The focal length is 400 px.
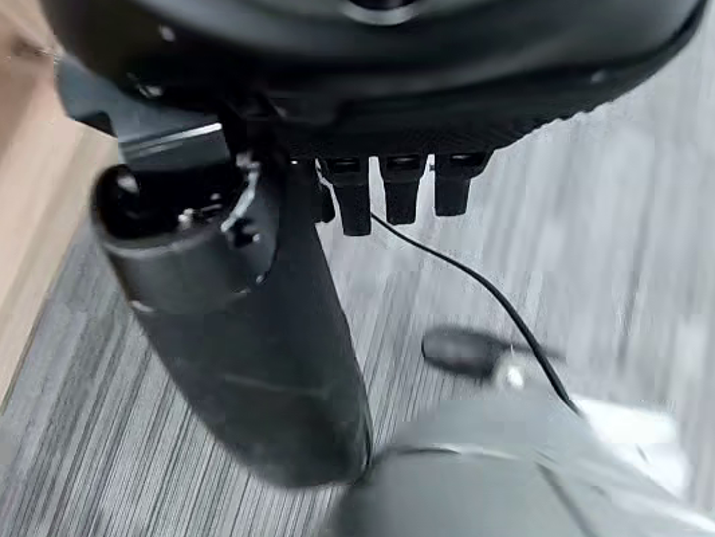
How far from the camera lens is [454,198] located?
0.135m

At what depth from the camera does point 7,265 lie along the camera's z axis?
53.0cm

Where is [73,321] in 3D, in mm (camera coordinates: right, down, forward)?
(-427, 79, 606)

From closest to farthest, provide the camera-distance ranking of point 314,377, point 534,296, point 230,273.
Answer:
point 230,273, point 314,377, point 534,296

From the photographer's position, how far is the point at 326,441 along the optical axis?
9.9 centimetres

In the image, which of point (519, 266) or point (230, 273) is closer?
point (230, 273)

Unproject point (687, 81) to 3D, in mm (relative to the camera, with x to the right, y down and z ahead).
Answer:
(474, -269, 581)

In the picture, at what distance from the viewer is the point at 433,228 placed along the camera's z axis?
0.573 meters

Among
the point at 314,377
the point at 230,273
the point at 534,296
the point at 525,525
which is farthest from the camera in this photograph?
the point at 534,296

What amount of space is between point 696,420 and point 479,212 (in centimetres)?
36.5

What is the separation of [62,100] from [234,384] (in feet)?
0.180

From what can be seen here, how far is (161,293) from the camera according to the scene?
64 mm

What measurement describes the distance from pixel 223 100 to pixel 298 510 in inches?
22.23

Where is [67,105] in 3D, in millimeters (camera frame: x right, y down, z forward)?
(-40, -23, 55)

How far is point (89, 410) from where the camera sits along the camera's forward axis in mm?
576

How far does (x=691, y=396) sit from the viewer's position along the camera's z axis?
505 mm

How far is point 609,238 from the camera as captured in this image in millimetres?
554

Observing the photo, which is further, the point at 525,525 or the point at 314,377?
the point at 525,525

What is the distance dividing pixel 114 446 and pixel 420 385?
0.430m

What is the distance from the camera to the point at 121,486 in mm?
549

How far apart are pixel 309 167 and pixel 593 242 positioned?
58.4cm

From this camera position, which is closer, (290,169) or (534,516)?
(290,169)

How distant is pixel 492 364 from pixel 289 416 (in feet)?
1.603
